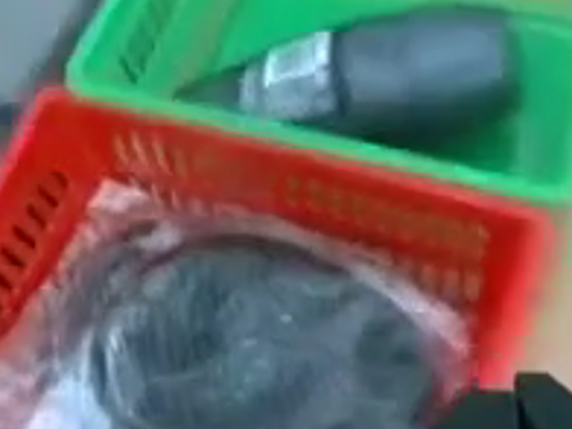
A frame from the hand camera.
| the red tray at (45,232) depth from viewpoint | 283 mm |
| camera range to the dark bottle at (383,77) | 280 mm |
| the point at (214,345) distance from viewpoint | 245 mm |
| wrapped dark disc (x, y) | (240,331) |
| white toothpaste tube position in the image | no white toothpaste tube in this image |
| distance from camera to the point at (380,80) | 280 mm |
